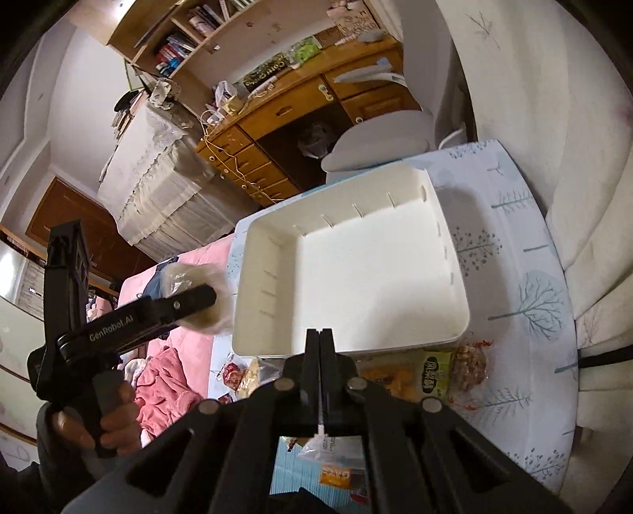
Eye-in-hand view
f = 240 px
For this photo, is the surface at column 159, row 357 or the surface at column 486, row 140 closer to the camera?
The surface at column 486, row 140 is the nearer one.
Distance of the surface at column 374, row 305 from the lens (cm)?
Close to 34.0 cm.
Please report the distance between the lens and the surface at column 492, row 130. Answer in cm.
The depth is 30.7 cm.
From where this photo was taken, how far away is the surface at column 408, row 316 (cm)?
Roughly 30.6 cm from the viewpoint.
